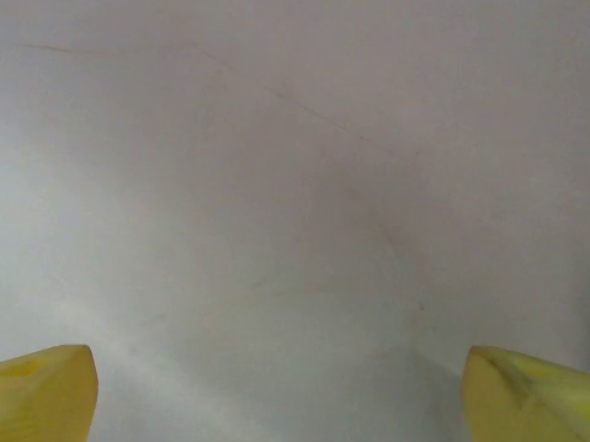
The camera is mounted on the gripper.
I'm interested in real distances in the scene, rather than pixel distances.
Between point (107, 187) and point (94, 22), what's the distance?
1.8 inches.

Looking at this photo, what's the depth of point (46, 304)?
5.2 inches.

What's the distance to point (553, 397) from the camera position?
2.9 inches.

What's the depth to point (429, 152)?
4.6 inches.

What depth would a depth sensor at the camera report for point (311, 60)?
4.7 inches.

Point (94, 22) closer than 7.4 inches to the lens? (Y/N)
Y.

What depth does the camera see point (589, 436) at?
2.5 inches.

